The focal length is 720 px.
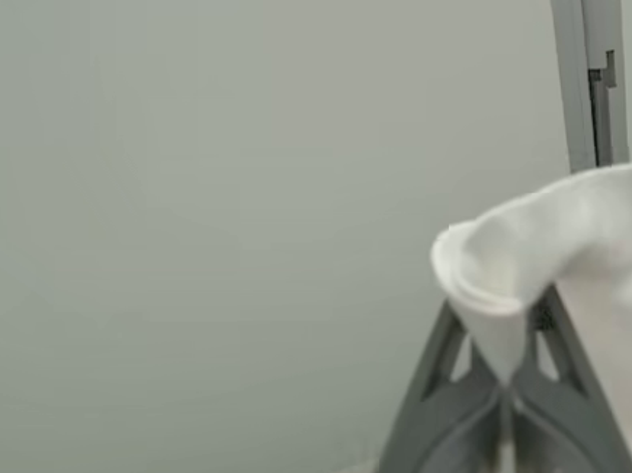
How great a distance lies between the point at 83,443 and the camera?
0.666 metres

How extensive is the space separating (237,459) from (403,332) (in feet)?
0.598

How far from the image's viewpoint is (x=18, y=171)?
0.575 metres

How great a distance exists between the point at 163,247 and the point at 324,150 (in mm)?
144

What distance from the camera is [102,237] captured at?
60.2cm

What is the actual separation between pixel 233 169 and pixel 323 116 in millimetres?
80

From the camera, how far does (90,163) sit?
1.902ft

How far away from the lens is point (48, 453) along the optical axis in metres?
0.664

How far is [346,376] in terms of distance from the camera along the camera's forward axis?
68.5 cm

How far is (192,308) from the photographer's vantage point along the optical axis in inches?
25.03

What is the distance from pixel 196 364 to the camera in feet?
2.152

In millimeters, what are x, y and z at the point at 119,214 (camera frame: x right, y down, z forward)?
(-142, -17, 598)

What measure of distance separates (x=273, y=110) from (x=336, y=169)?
6.9 cm

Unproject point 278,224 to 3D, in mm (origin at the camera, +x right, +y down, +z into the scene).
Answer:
(-29, -9, 619)

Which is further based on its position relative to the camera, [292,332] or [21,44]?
[292,332]

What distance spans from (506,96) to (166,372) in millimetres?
366

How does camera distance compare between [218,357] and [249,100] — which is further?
[218,357]

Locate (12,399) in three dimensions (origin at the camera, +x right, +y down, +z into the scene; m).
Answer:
(-0.227, 0.125, 0.641)

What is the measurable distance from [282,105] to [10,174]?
192 mm

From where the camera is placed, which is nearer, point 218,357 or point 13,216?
point 13,216

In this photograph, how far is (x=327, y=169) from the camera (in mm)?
608
